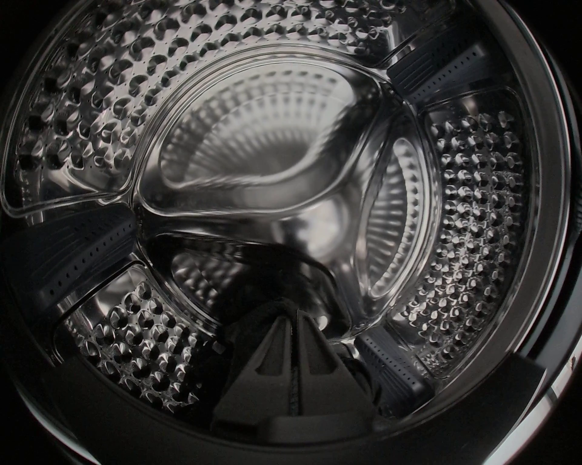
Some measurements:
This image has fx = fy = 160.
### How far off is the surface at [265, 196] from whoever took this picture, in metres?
about 0.168m

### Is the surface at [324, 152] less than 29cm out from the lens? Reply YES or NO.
YES

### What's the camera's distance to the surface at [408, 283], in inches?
about 10.2in

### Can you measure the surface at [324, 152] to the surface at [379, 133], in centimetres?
about 9.6cm

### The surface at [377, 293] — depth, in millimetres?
about 268mm

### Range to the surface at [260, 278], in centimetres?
about 22.6cm

